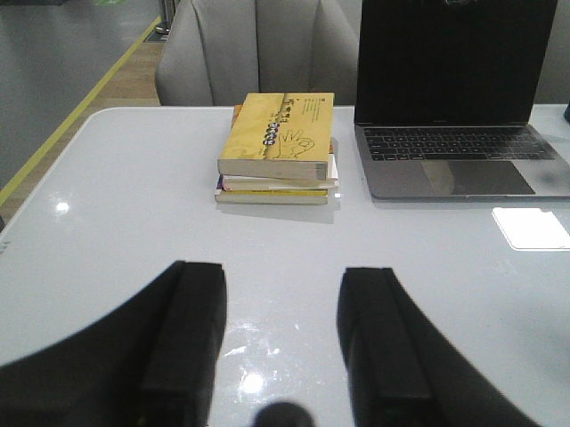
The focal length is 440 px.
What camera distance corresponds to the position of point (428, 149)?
69.2 cm

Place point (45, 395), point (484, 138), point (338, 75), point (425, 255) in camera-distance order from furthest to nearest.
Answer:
point (338, 75)
point (484, 138)
point (425, 255)
point (45, 395)

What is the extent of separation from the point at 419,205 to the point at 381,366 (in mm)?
541

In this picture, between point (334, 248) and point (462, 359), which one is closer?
point (462, 359)

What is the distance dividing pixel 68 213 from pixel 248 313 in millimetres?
297

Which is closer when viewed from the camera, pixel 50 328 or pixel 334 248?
pixel 50 328

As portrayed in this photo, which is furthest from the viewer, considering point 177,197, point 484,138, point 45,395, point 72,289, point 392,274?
point 484,138

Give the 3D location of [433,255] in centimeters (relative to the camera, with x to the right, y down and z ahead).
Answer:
(17.4, 7.3, 51.6)

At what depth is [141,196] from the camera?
0.613 meters

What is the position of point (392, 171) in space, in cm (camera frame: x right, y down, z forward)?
(15.7, -3.3, 64.5)

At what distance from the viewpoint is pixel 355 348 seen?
0.294 ft

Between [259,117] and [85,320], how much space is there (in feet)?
1.199

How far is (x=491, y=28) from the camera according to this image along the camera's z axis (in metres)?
0.691

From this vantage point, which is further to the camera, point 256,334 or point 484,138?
point 484,138

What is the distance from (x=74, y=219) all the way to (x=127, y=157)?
156 millimetres

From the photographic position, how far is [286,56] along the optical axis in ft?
3.452

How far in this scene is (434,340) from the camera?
0.277 feet

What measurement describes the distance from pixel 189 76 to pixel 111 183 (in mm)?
436

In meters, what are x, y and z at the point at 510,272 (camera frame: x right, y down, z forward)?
(0.253, 0.089, 0.494)

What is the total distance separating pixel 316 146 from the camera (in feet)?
1.920

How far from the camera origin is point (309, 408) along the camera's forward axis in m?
0.371

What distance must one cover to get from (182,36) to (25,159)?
1.553 metres

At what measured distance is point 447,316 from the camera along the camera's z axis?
44.8 cm
